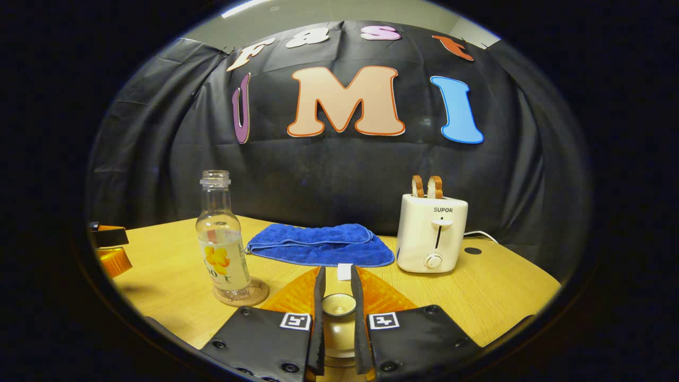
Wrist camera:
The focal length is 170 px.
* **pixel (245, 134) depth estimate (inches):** 23.0
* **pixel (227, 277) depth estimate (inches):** 6.1
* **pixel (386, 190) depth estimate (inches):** 20.7
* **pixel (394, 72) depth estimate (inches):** 17.5
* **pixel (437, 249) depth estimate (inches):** 10.5
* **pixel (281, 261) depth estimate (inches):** 13.3
